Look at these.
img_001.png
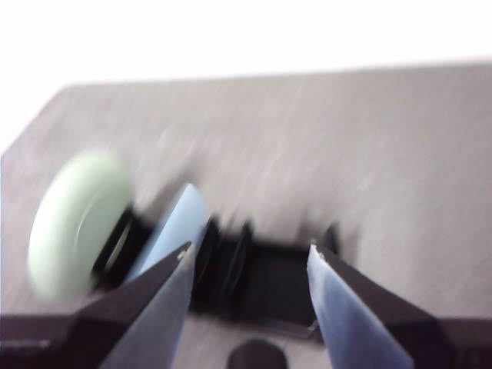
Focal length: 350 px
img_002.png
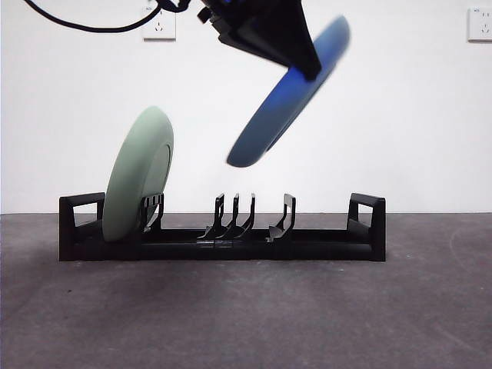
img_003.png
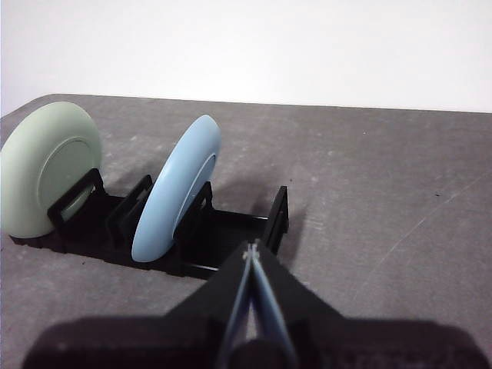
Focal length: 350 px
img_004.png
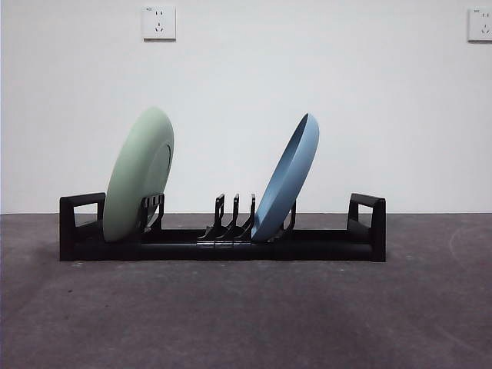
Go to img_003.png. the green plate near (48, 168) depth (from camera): 0.44 m
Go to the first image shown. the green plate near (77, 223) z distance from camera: 0.41 m
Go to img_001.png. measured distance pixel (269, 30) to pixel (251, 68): 0.10 m
